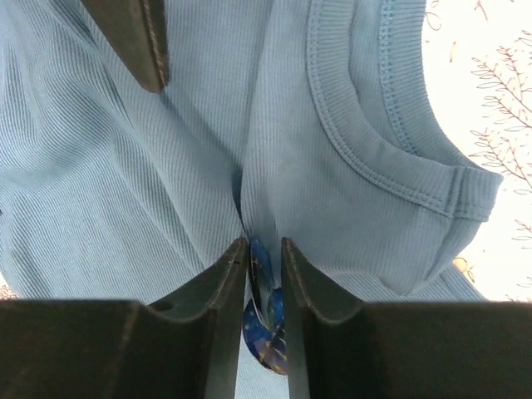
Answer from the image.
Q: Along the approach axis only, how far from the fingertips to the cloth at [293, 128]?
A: 0.040 m
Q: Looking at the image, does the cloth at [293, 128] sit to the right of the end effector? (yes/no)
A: Yes
